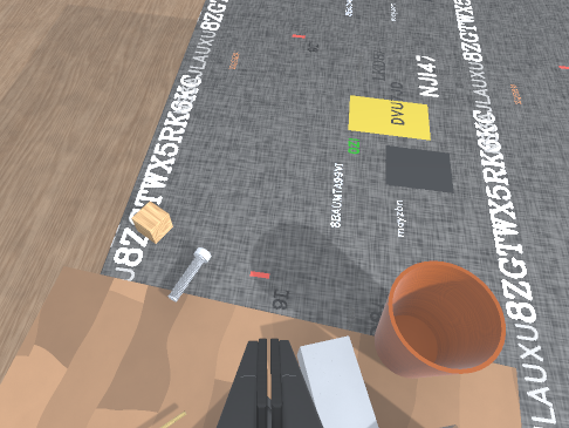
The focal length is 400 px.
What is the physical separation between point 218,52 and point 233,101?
0.331ft

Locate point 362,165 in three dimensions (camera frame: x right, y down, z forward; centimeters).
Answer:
(9.0, -5.5, 47.2)

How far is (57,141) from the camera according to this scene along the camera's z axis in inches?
49.44

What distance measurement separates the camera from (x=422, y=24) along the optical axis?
63.3cm

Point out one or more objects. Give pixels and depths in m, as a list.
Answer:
- cube [152, 222]: 0.382 m
- bolt [190, 272]: 0.370 m
- block [338, 393]: 0.305 m
- cup [439, 323]: 0.351 m

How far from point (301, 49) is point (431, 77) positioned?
0.605ft

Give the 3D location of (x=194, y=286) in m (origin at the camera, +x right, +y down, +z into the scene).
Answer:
(-0.086, 0.070, 0.376)

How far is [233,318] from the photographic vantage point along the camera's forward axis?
36.0cm

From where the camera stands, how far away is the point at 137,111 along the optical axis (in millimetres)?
1347

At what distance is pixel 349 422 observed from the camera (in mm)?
294

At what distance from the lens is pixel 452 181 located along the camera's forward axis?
0.468 meters

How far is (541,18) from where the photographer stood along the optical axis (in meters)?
0.660

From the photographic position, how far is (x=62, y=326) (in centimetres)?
34.5

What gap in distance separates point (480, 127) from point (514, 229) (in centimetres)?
14.9
